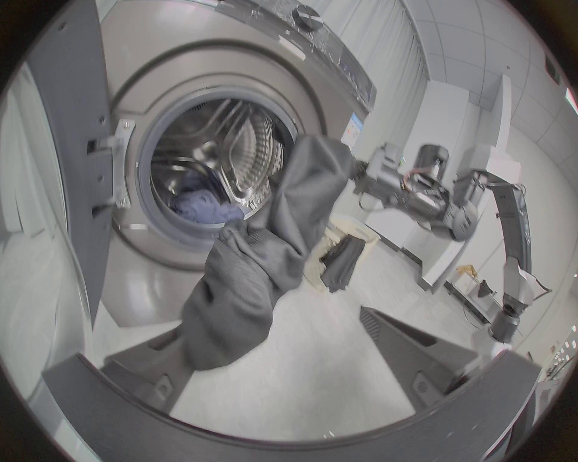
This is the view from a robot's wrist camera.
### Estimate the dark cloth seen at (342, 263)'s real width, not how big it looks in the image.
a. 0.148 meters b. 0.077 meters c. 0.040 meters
a.

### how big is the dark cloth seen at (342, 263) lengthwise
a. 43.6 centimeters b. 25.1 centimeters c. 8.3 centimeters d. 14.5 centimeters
b.

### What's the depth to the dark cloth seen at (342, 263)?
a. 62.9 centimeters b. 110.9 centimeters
a.

